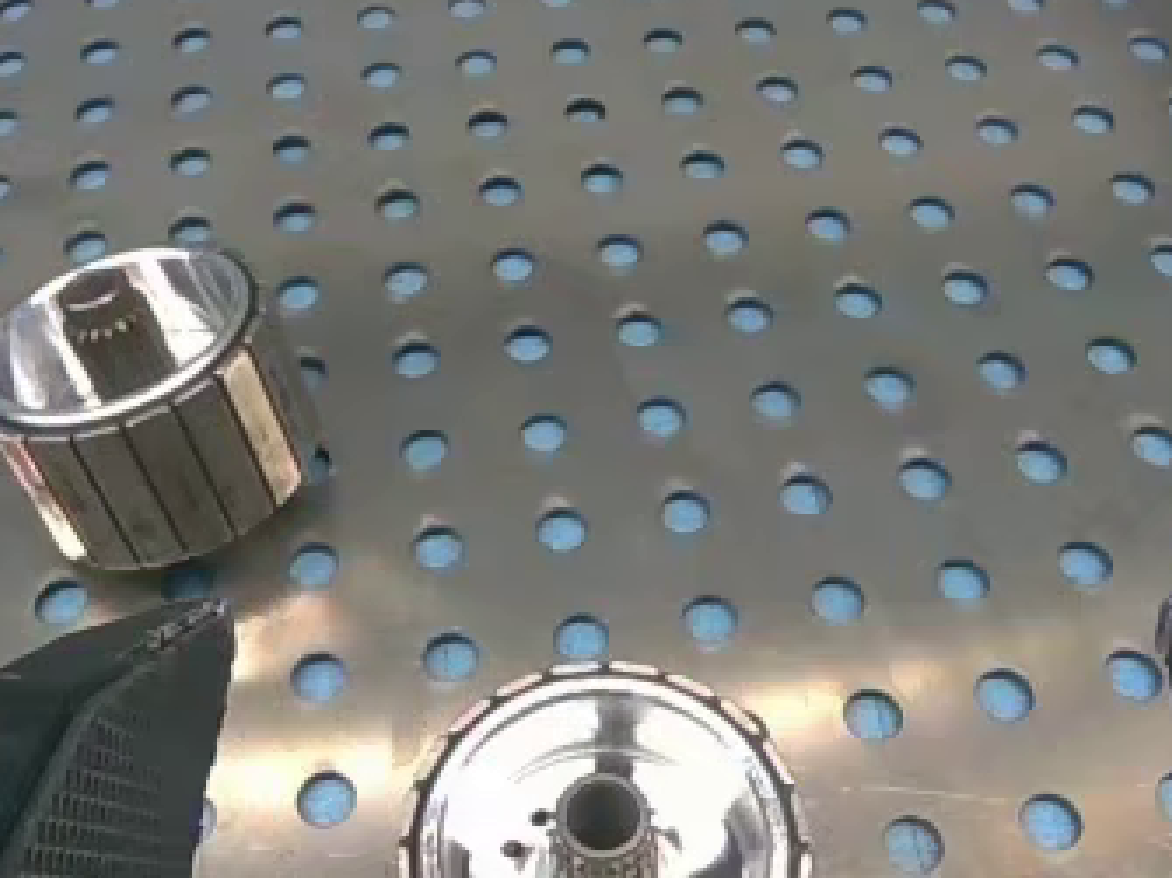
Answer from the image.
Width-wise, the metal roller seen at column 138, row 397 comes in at 44 mm.
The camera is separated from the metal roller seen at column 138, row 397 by 199 mm.
